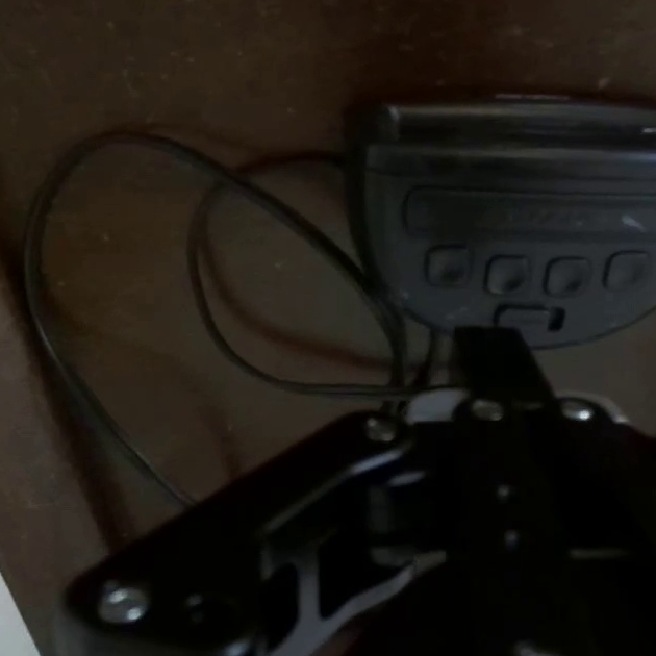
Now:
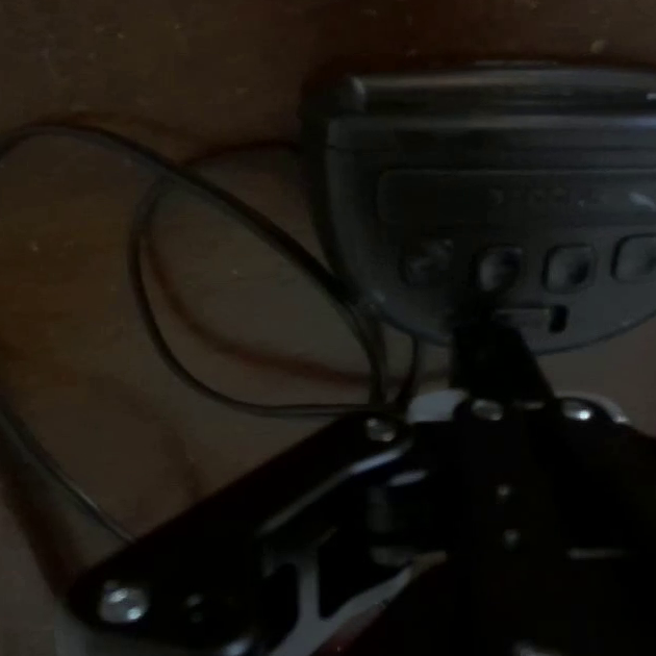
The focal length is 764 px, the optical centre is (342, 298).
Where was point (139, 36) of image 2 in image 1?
[206, 61]
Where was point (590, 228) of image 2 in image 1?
[587, 244]
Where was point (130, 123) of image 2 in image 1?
[195, 134]
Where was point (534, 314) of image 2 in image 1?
[536, 315]
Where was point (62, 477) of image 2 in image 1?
[118, 439]
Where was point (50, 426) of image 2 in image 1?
[109, 393]
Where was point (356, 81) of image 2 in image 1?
[392, 109]
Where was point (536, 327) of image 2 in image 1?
[537, 325]
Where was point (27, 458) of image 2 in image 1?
[88, 421]
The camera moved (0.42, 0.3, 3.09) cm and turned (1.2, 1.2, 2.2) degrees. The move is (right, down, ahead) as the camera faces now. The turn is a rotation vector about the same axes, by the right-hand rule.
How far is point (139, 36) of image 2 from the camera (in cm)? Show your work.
Match in image 1: (206, 61)
Lens distortion: small
With the camera's turn undone = (206, 61) rotated by (-1.2, -1.2, -2.2) degrees = (182, 83)
Parallax in y = 83 - 36 = 47 px
Pixels from centre = 83 - 298 = -215 px
Depth = (focal length * move down - pixels from centre * move ahead) / parallax = (764 * 0.3 - (-215) * 3.09) / 47 = (229.2 - (-664.35)) / 47 = 893.55 / 47 = 19.0 cm
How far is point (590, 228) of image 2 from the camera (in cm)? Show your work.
Match in image 1: (587, 244)
Lens distortion: small
With the camera's turn undone = (587, 244) rotated by (-1.2, -1.2, -2.2) degrees = (567, 251)
Parallax in x = 567 - 590 = -23 px
Pixels from centre = 567 - 342 = 225 px
Depth = (focal length * move right - pixels from centre * move ahead) / parallax = (764 * 0.42 - 225 * 3.09) / (-23) = (320.88 - 695.25) / (-23) = -374.37 / (-23) = 16.3 cm
